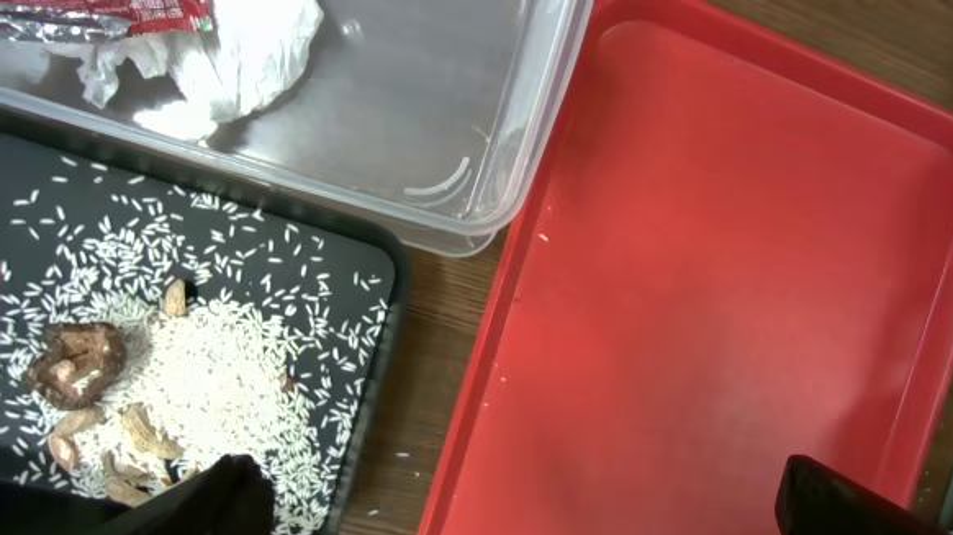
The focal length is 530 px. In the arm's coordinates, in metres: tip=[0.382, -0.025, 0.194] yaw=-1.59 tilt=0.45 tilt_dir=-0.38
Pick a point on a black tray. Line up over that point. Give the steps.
Black tray: at (45, 516)
Where the gripper would land: (462, 342)
Offset right in the picture: about -0.202 m
Offset up in the picture: about -0.081 m
Picture right, in the arm's axes = (cos(yaw), sin(yaw)) = (cos(-1.59), sin(-1.59)) = (-0.019, -1.000)
Picture up, in the arm's axes = (-sin(yaw), cos(yaw)) = (1.000, -0.019)
Move = offset right * picture right + offset up * picture up = -0.202 * (-0.019, -1.000) + (-0.081) * (1.000, -0.019) = (-0.077, 0.204) m
Target = tip + move = (0.382, -0.025) + (-0.077, 0.204) = (0.305, 0.179) m
Length of the move = sqrt((-0.077)^2 + 0.204^2) = 0.218 m
Lined up before the move (within 0.02 m)? 0.218 >= 0.02, so no
